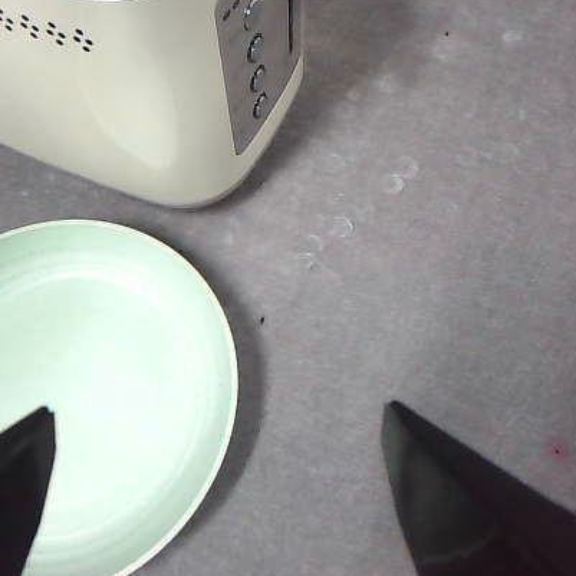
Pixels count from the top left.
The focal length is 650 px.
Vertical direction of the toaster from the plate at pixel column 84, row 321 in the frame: up
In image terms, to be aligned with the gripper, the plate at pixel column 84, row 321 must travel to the right.
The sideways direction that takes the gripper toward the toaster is left.
